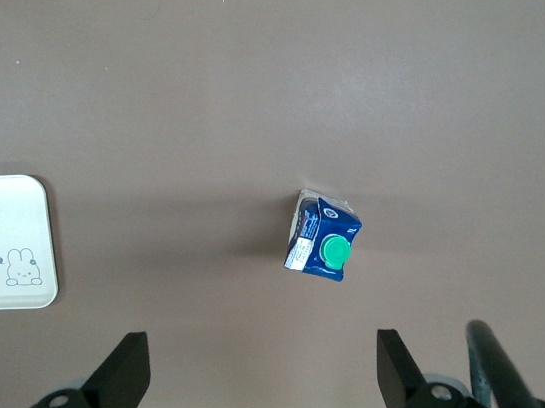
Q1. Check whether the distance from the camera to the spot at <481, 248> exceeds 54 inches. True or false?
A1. false

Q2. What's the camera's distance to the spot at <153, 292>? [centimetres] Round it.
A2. 65

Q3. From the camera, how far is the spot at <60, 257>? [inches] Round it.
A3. 25

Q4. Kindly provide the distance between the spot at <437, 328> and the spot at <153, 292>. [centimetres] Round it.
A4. 47

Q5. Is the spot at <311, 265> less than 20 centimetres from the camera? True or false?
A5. false

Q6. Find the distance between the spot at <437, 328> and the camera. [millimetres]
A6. 633

